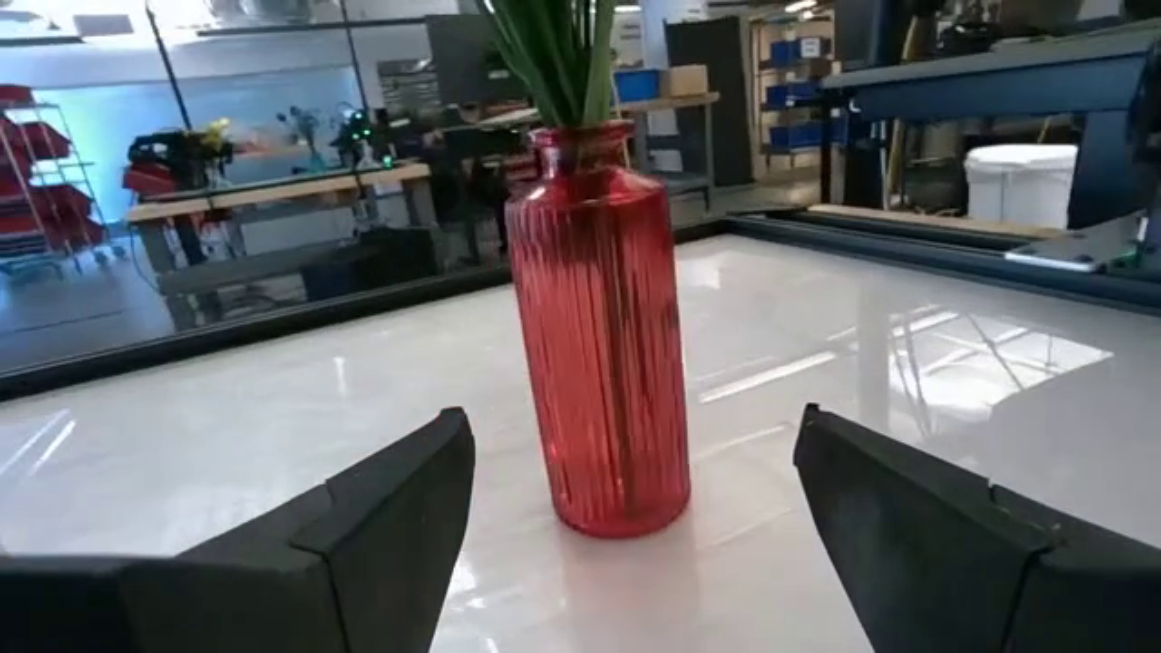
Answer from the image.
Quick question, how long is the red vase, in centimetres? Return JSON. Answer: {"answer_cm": 12.9}
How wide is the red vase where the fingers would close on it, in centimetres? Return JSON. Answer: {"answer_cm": 4.8}
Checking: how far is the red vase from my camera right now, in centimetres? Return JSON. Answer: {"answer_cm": 17.7}
